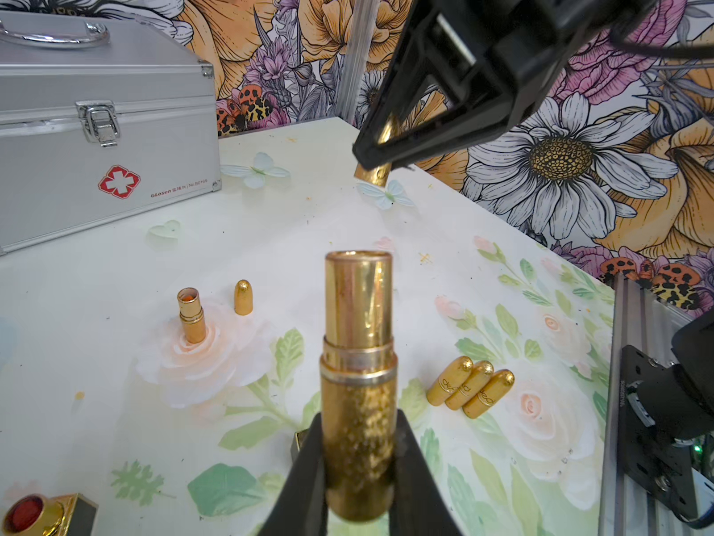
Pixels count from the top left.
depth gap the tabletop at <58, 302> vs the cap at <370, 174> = 0.116 m
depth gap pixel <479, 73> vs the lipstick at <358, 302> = 0.064 m
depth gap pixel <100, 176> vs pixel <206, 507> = 0.111 m
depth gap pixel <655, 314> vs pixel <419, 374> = 0.193 m
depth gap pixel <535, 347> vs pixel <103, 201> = 0.058 m
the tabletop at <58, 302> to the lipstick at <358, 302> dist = 0.370 m
